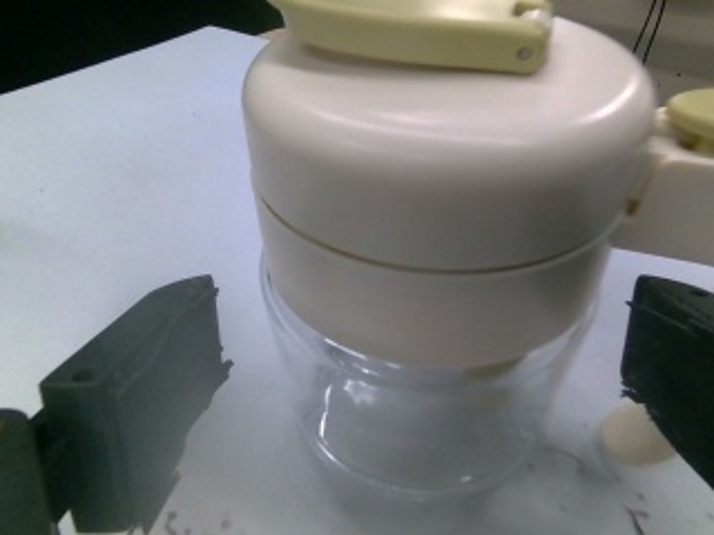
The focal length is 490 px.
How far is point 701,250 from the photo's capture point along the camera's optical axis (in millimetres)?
86

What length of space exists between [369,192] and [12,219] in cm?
25.7

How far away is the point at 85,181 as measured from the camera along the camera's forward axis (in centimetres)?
27.9

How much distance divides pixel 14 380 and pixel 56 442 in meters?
0.147

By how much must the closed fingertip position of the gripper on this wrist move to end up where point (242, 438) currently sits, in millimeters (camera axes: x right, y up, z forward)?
(-51, -49, 46)

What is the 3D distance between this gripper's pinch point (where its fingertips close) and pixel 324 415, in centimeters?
7.0

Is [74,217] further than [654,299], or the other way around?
[74,217]

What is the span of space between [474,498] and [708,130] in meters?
0.112

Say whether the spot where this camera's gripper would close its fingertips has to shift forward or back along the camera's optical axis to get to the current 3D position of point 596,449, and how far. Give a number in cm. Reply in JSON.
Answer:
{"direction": "forward", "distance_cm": 3.6}

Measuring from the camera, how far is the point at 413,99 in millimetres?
73

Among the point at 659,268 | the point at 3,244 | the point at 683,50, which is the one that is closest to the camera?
the point at 659,268

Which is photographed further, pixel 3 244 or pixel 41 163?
pixel 41 163

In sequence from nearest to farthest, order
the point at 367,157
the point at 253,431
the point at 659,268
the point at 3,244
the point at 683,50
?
the point at 367,157 < the point at 253,431 < the point at 659,268 < the point at 3,244 < the point at 683,50

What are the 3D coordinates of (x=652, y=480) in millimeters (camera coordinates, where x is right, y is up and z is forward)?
(89, -64, 140)

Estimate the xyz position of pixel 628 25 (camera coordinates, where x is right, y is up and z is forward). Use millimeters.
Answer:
(659, 589, 1140)

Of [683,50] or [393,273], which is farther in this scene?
[683,50]

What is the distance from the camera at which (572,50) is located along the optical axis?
0.087m

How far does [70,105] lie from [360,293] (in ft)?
1.194

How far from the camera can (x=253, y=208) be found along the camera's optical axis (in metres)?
0.252

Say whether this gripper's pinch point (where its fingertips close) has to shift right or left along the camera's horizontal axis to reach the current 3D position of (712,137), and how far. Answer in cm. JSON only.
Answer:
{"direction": "right", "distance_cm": 4.5}

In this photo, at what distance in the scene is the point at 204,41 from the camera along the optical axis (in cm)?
45.2

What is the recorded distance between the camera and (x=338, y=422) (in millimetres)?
159

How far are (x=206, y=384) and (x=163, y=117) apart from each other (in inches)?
11.69

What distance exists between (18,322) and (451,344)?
0.631 feet

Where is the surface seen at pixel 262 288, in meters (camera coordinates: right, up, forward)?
(-0.040, -0.009, 0.208)

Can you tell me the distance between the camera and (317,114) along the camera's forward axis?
0.072 m

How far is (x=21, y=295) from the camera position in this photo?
213mm
